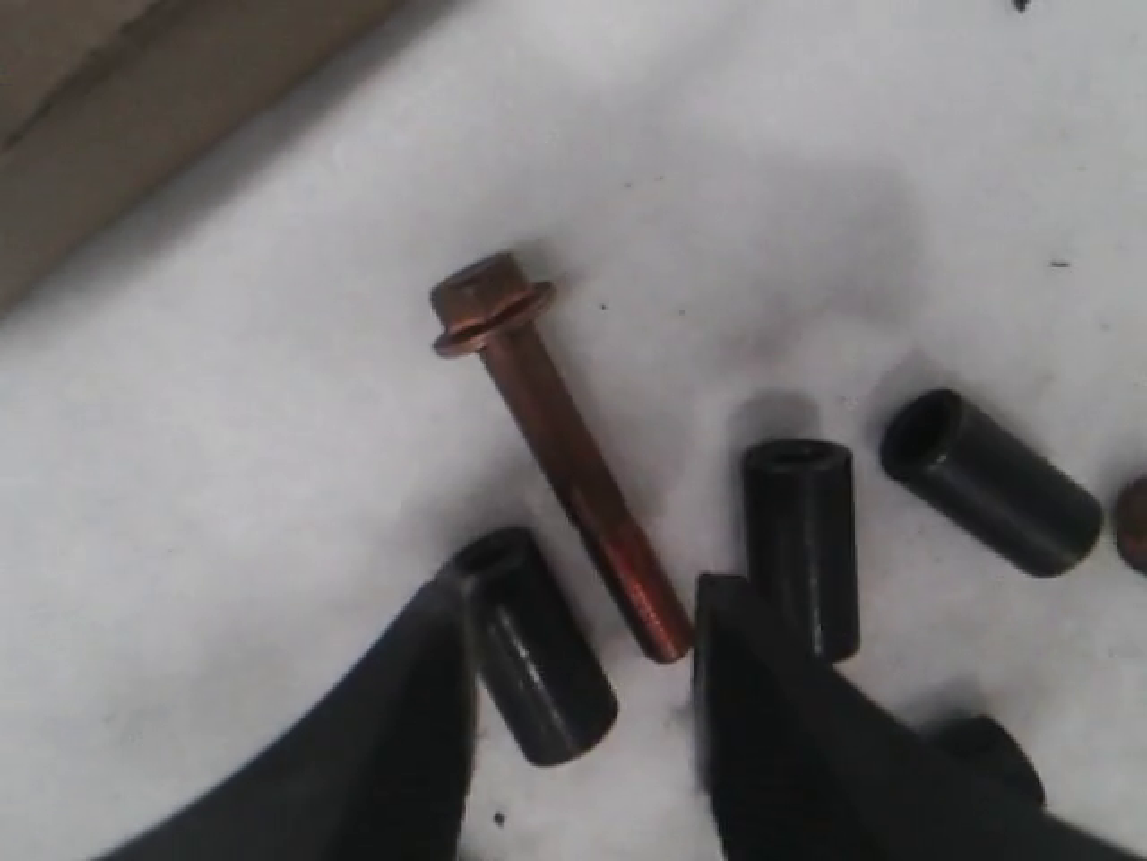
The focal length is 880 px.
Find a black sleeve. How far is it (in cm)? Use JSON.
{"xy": [533, 662], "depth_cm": 13.6}
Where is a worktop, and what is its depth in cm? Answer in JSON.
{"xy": [235, 540], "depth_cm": 13.7}
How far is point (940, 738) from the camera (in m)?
0.17
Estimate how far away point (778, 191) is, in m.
0.14
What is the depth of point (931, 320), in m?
0.15
